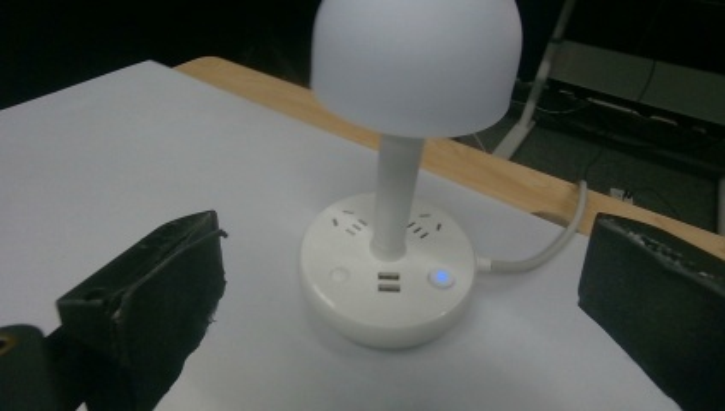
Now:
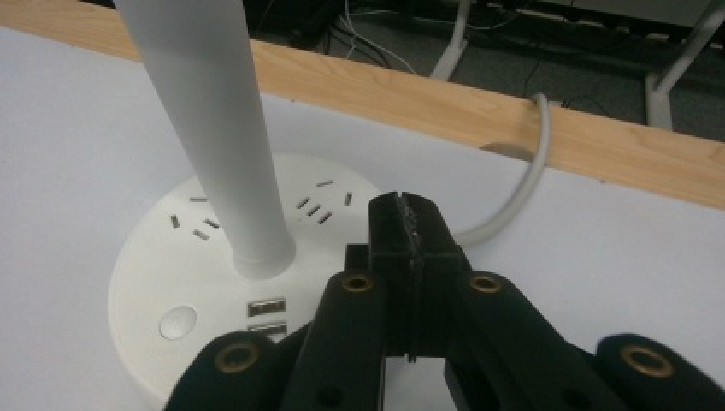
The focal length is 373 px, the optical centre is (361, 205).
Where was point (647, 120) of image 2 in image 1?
[717, 222]
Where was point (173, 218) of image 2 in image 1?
[334, 220]
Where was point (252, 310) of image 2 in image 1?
[380, 277]
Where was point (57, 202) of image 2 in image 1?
[249, 202]
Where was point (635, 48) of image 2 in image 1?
[711, 150]
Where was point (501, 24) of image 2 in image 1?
[571, 111]
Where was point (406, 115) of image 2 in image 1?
[476, 181]
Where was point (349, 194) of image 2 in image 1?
[439, 224]
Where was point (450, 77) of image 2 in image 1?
[514, 153]
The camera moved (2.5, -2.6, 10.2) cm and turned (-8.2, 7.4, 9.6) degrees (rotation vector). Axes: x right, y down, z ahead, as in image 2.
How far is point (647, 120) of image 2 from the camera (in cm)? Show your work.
Match in image 1: (717, 222)
Lens distortion: small
With the camera's turn undone = (717, 222) rotated by (8.2, -7.4, -9.6) degrees = (633, 119)
Disparity in x = 633 - 647 = -14 px
Pixels from centre = 633 - 361 = 272 px
Depth = (focal length · move right - pixels from centre · move ahead) / disparity = (373 · 2.5 - 272 · 10.2) / (-14) = (932.5 - 2774.4) / (-14) = -1841.9 / (-14) = 131.6 cm
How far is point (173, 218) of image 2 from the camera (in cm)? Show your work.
Match in image 1: (334, 220)
Lens distortion: small
With the camera's turn undone = (334, 220) rotated by (8.2, -7.4, -9.6) degrees = (283, 175)
Disparity in x = 283 - 173 = 110 px
Pixels from centre = 283 - 361 = -78 px
Depth = (focal length · move right - pixels from centre · move ahead) / disparity = (373 · 2.5 - (-78) · 10.2) / 110 = (932.5 - (-795.6)) / 110 = 1728.1 / 110 = 15.7 cm
